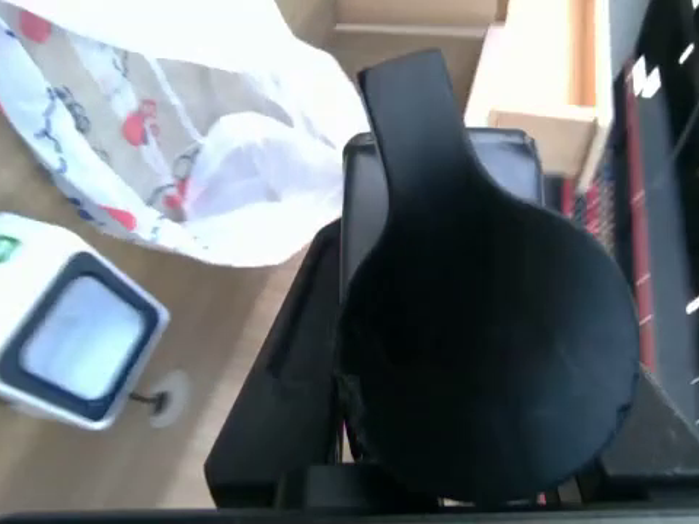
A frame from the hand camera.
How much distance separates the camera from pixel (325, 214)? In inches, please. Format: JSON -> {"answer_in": 19.9}
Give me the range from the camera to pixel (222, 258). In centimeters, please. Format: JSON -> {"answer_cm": 41.8}
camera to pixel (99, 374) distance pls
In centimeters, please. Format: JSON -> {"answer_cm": 32.7}
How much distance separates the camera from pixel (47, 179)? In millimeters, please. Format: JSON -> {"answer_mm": 338}
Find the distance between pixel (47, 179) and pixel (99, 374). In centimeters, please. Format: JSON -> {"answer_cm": 13.8}
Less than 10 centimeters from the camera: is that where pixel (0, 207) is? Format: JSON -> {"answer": false}
